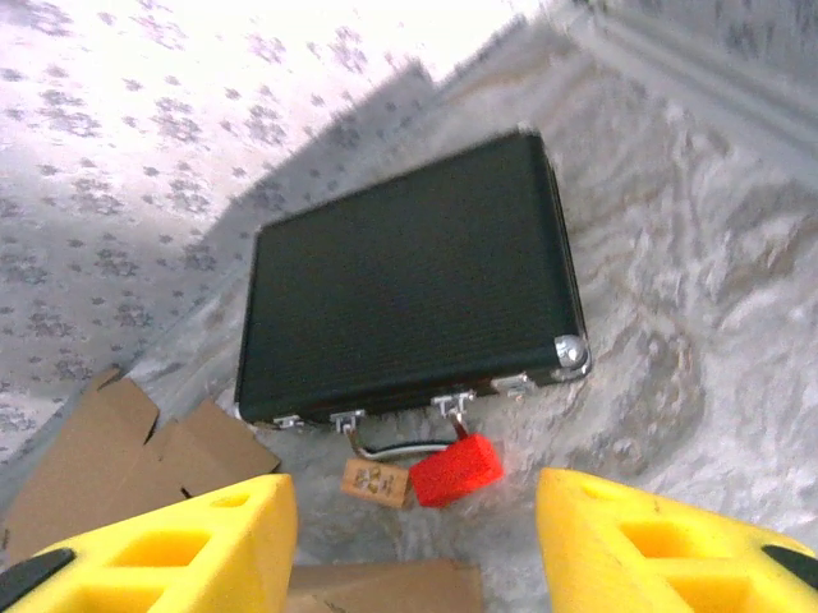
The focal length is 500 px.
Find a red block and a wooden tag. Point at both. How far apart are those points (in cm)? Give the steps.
Red block: at (462, 469), depth ≈ 35.1 cm
Wooden tag: at (367, 479), depth ≈ 40.0 cm
Offset across the image ≈ 7.5 cm
Depth offset = 40.0 - 35.1 = 4.9 cm
Total distance = sqrt(offset across the image^2 + depth offset^2) = sqrt(7.5^2 + 4.9^2) = 9.0 cm
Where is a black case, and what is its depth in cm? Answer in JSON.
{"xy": [422, 287], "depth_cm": 38.4}
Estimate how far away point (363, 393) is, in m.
0.380
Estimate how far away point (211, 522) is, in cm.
7.2
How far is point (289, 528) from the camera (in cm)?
9.2
